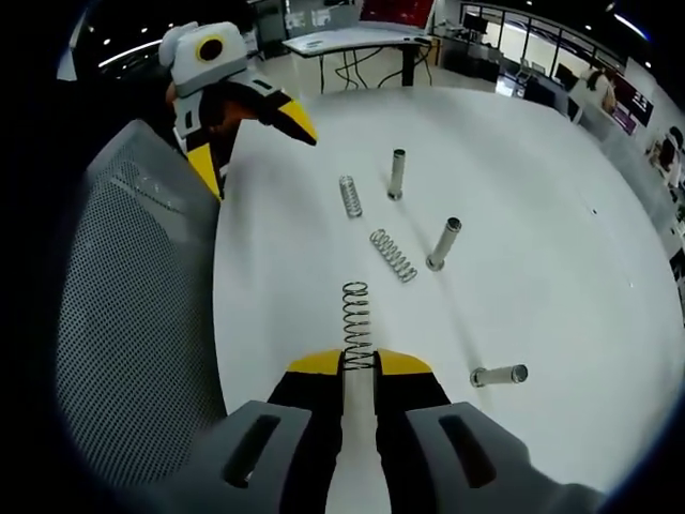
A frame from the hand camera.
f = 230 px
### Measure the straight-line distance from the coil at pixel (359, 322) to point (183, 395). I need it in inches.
6.9 inches.

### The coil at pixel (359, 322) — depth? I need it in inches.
6.7 inches.

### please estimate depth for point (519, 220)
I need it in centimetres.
21.6 centimetres.

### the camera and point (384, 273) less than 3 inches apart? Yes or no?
No.

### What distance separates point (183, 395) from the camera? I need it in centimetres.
12.9 centimetres.

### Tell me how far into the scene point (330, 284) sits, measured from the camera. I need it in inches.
7.5 inches.

